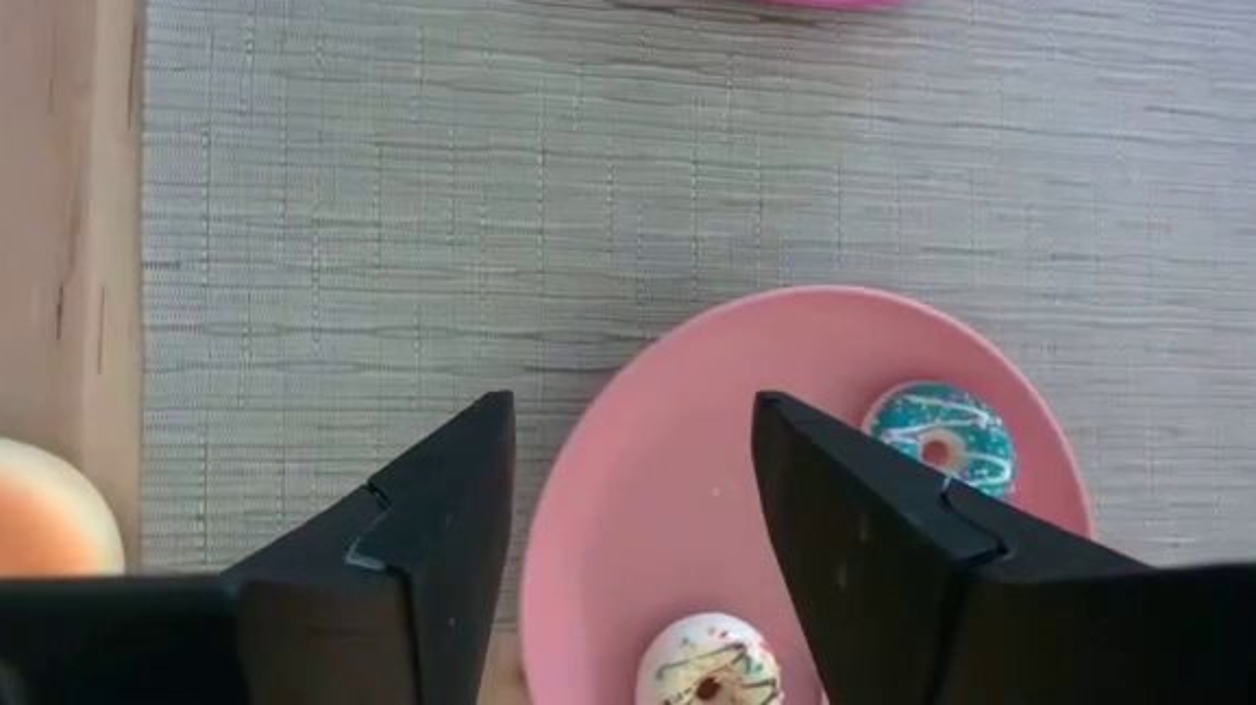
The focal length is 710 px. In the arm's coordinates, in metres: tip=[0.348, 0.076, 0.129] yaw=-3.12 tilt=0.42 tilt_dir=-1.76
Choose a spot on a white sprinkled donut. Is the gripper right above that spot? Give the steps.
White sprinkled donut: pixel (706, 675)
Spot straight below the gripper: (575, 387)
Offset right in the picture ≈ 0.038 m
Offset up in the picture ≈ -0.089 m
Picture right, in the arm's axes = (cos(yaw), sin(yaw)) = (cos(-3.12), sin(-3.12)) = (-1.000, -0.022)
Picture up, in the arm's axes = (-sin(yaw), cos(yaw)) = (0.022, -1.000)
Move = offset right × picture right + offset up × picture up = 0.038 × (-1.000, -0.022) + (-0.089) × (0.022, -1.000) = (-0.040, 0.088) m
Target = tip + move = (0.348, 0.076) + (-0.040, 0.088) = (0.308, 0.164) m
Distance to move = √((-0.040)² + 0.088²) = 0.097 m
Lined up (within 0.02 m)? 0.097 ≥ 0.02, so no
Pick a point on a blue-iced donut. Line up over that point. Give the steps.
Blue-iced donut: pixel (939, 434)
Spot straight below the gripper: (575, 387)
Offset right in the picture ≈ 0.120 m
Offset up in the picture ≈ -0.016 m
Picture right, in the arm's axes = (cos(yaw), sin(yaw)) = (cos(-3.12), sin(-3.12)) = (-1.000, -0.022)
Picture up, in the arm's axes = (-sin(yaw), cos(yaw)) = (0.022, -1.000)
Move = offset right × picture right + offset up × picture up = 0.120 × (-1.000, -0.022) + (-0.016) × (0.022, -1.000) = (-0.120, 0.013) m
Target = tip + move = (0.348, 0.076) + (-0.120, 0.013) = (0.228, 0.089) m
Distance to move = √((-0.120)² + 0.013²) = 0.121 m
Lined up already (within 0.02 m)? 0.121 ≥ 0.02, so no
